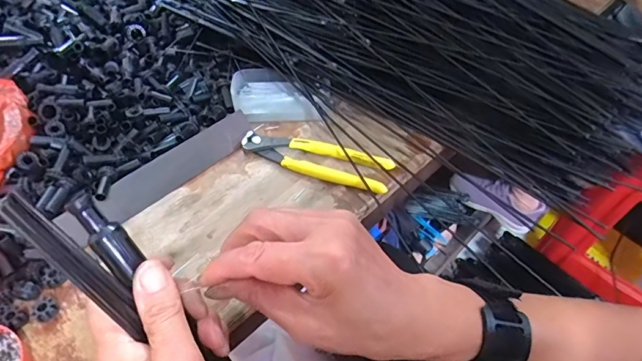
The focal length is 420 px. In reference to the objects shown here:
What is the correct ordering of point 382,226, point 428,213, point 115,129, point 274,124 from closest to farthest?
point 115,129
point 274,124
point 382,226
point 428,213

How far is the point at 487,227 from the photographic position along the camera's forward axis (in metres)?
1.21

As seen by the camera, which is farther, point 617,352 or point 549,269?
point 549,269

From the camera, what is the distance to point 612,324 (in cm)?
28.8

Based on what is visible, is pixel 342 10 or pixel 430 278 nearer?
pixel 430 278

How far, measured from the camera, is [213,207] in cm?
43.2

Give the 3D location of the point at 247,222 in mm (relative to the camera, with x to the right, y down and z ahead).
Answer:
(-41, 23, 237)

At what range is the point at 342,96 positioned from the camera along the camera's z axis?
0.50m

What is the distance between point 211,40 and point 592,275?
1.05m

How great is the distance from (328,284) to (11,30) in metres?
0.58

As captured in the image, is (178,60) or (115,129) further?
(178,60)

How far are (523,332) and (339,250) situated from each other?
133 mm

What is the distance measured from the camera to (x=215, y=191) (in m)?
0.45

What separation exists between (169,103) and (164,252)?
0.638 feet

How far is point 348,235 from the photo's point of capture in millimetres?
229

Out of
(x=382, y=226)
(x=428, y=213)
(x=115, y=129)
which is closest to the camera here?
(x=115, y=129)

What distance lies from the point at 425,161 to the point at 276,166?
0.17m

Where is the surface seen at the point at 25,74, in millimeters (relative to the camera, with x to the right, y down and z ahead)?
(-357, -127, 513)

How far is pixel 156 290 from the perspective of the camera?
8.71 inches

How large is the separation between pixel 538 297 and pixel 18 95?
1.815 ft

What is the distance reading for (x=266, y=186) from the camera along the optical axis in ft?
1.47

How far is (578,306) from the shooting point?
296 mm

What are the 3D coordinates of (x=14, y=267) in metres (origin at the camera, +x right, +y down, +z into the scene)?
(-0.262, 0.074, 0.363)
